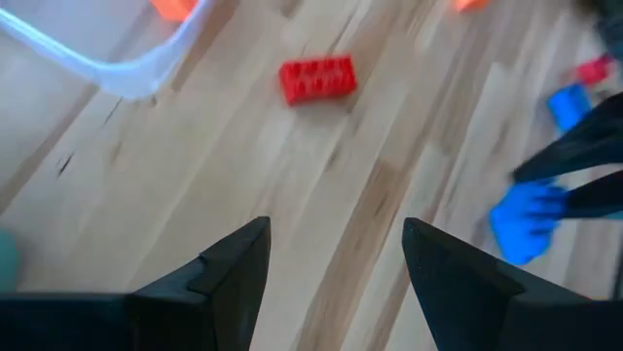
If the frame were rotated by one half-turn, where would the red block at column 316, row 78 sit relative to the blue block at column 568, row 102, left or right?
Right
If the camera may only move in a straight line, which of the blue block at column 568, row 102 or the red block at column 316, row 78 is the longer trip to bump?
The blue block
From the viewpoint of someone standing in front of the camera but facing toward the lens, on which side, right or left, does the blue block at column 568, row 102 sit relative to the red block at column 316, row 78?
Left
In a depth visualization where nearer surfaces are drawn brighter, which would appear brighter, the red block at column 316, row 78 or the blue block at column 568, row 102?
The red block
